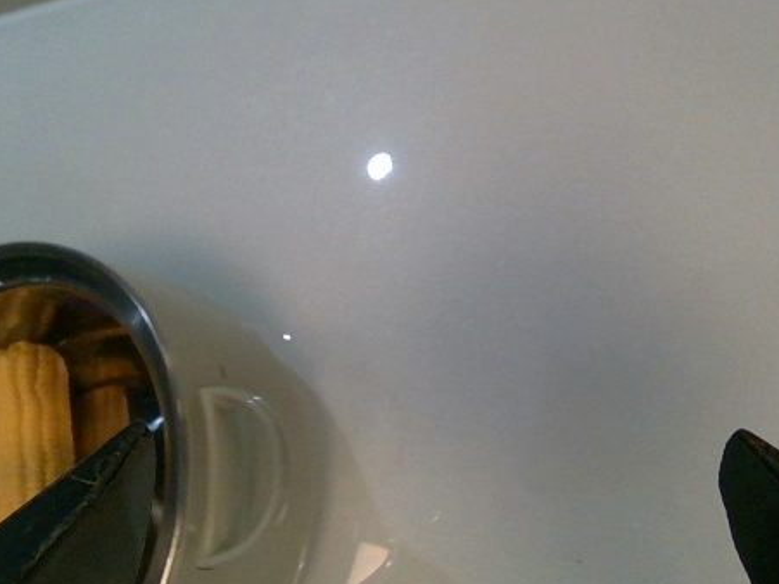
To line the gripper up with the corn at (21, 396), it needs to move 7.6 in left.
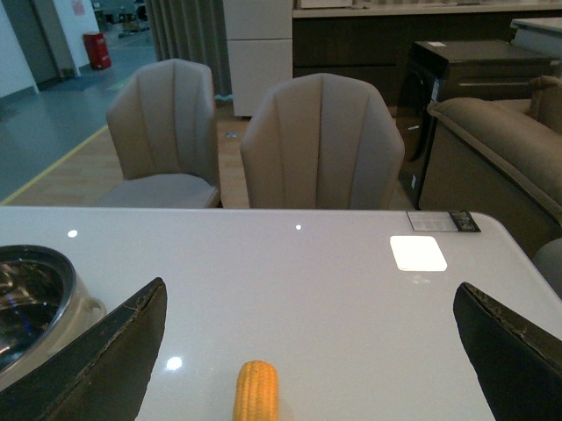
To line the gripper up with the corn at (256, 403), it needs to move 1.3 in left.
